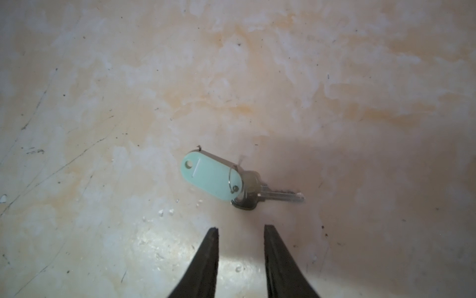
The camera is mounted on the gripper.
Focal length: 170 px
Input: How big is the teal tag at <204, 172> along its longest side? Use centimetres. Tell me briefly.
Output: The true length of the teal tag at <204, 172>, not its pixel size, is 5.0 centimetres.
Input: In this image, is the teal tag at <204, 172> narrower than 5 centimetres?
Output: yes
